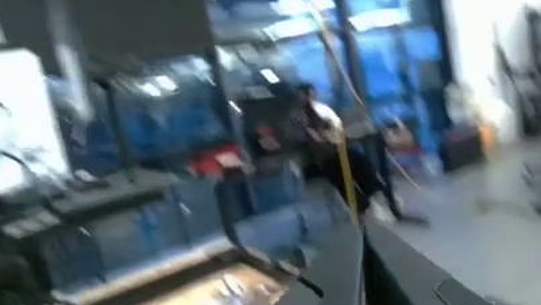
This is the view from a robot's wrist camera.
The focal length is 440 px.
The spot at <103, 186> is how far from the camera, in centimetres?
approximately 117.5 cm
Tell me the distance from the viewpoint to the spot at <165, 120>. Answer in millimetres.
approximately 3636 mm
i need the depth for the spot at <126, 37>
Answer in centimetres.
approximately 342.5 cm
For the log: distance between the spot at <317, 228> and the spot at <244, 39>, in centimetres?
approximately 175.6 cm
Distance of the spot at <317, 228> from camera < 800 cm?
yes
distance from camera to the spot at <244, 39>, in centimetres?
approximately 391.5 cm
